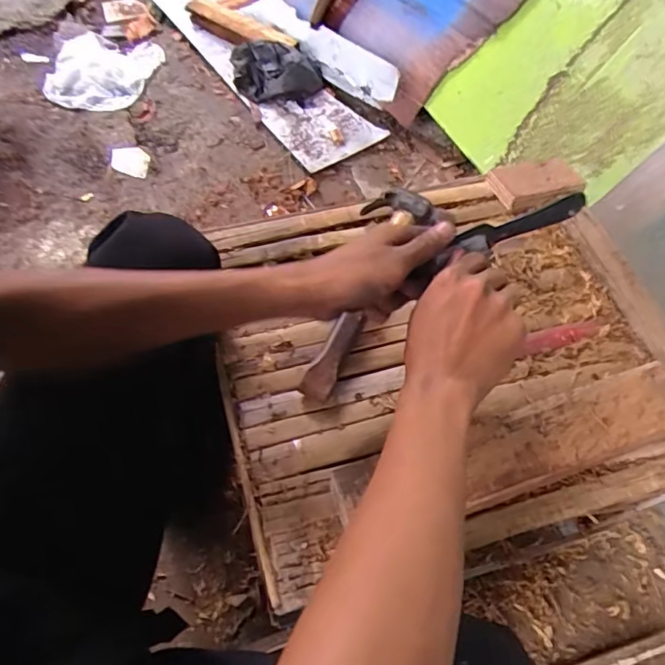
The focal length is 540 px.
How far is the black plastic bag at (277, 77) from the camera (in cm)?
132.6
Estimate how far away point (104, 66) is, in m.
1.310
